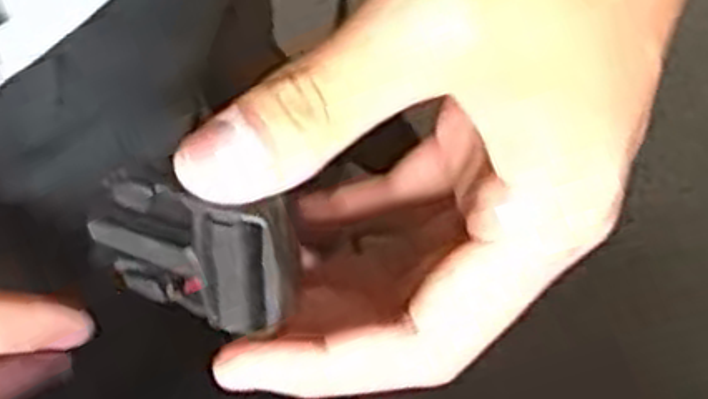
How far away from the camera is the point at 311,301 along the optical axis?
0.901 feet

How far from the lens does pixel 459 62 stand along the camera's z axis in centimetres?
23.6

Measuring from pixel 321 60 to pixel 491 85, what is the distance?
35 mm

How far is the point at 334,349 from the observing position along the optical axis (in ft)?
0.832

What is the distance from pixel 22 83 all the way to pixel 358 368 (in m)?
0.126

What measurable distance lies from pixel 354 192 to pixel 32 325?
0.096m

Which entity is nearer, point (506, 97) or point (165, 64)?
point (506, 97)

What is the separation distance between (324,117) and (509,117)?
1.48 inches

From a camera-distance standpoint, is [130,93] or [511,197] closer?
[511,197]

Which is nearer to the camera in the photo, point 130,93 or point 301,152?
point 301,152

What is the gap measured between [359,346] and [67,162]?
111 millimetres

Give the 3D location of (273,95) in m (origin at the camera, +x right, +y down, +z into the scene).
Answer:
(-0.017, -0.021, 0.236)

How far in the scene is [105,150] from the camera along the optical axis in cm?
31.8

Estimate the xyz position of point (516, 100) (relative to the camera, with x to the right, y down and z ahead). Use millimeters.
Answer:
(32, -20, 240)

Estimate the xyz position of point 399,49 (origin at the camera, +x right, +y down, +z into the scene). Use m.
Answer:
(0.009, -0.030, 0.234)

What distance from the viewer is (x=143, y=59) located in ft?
1.044

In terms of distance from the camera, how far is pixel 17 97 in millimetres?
306

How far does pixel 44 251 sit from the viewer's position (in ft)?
1.029

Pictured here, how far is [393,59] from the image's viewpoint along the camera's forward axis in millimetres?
234

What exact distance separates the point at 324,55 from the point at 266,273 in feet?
0.155

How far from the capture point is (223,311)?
0.834 ft
